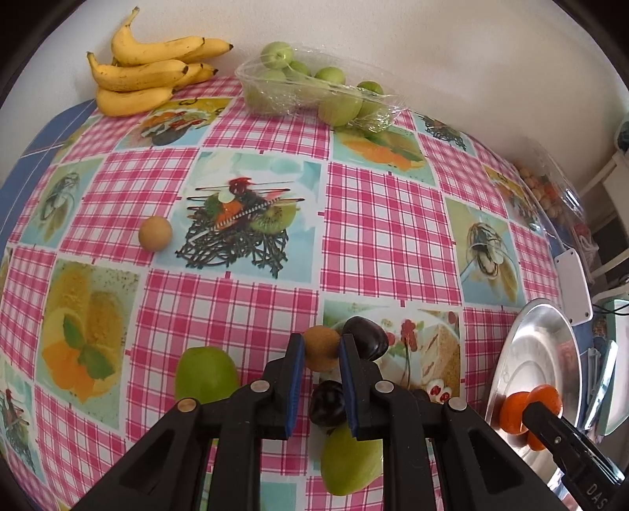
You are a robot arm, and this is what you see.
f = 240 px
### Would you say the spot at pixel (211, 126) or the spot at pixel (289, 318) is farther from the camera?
spot at pixel (211, 126)

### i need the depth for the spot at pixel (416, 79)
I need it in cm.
25.8

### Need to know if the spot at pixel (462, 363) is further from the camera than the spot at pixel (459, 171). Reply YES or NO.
NO

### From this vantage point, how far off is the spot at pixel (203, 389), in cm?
9.7

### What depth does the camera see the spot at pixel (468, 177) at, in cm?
25.5

